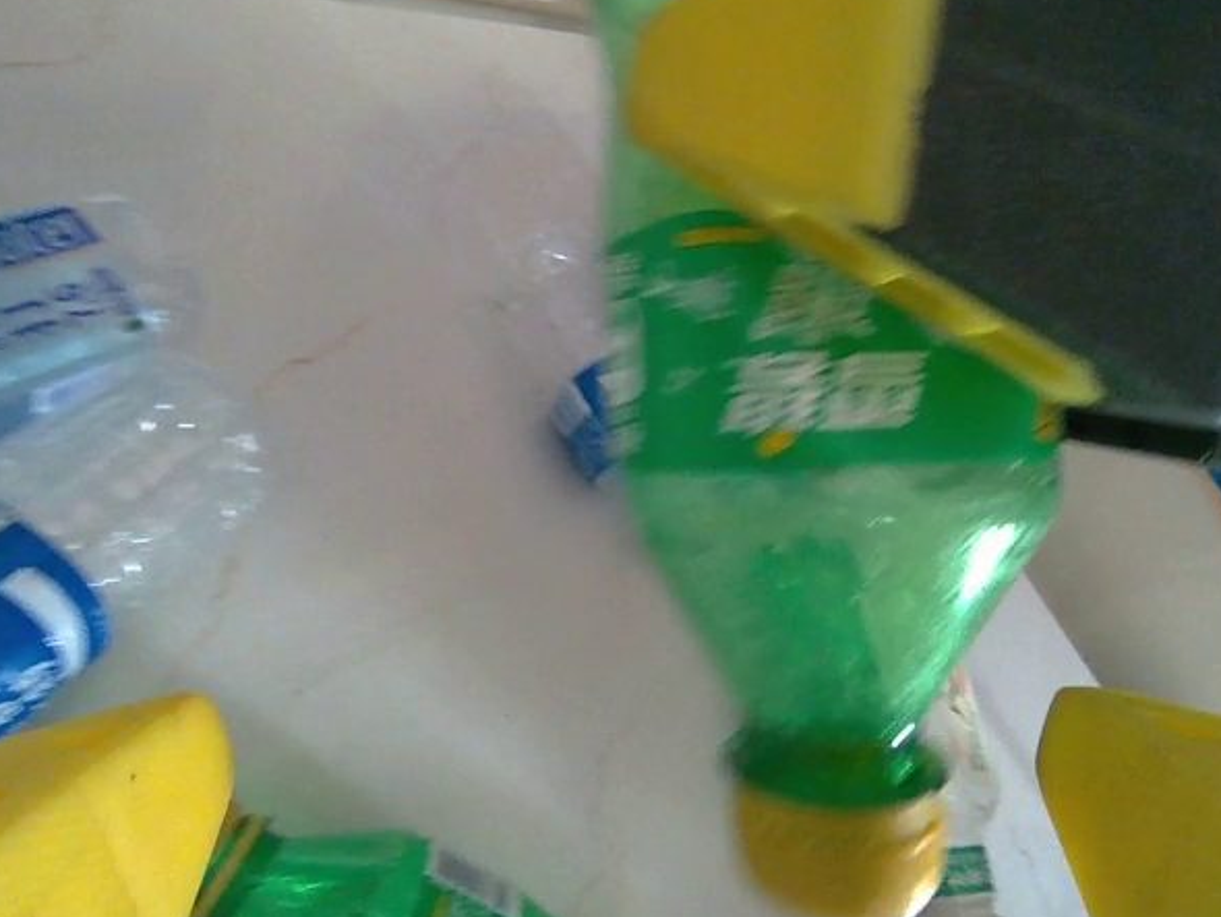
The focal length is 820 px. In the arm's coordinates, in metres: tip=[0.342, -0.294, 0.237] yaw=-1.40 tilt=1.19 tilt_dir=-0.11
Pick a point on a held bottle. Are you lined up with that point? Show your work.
Held bottle: at (835, 537)
Where the gripper would land, going straight down: (242, 914)
Error right in the picture ≈ 0.015 m
Error up in the picture ≈ 0.020 m
Picture right, in the arm's axes = (cos(yaw), sin(yaw)) = (cos(-1.40), sin(-1.40)) = (0.170, -0.985)
Picture up, in the arm's axes = (-sin(yaw), cos(yaw)) = (0.985, 0.170)
Move = error right * picture right + error up * picture up = 0.015 * (0.170, -0.985) + 0.020 * (0.985, 0.170) = (0.022, -0.011) m
Target = tip + move = (0.342, -0.294) + (0.022, -0.011) = (0.364, -0.305) m
Length of the move = sqrt(0.022^2 + (-0.011)^2) = 0.025 m
Lined up (within 0.02 m)? 0.025 >= 0.02, so no
